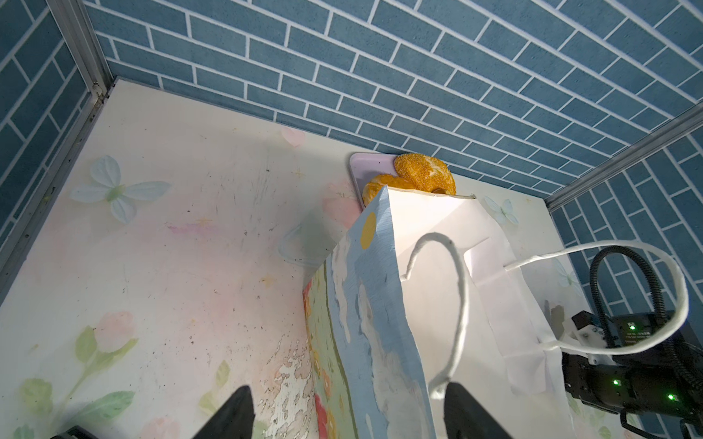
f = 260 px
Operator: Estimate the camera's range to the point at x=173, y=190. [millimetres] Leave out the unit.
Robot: 424
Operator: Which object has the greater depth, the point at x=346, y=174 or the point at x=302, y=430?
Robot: point at x=346, y=174
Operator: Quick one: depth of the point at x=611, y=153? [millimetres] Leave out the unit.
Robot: 737
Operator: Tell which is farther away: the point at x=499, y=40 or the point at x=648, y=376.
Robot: point at x=499, y=40
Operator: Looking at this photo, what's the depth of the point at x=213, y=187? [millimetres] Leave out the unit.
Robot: 454
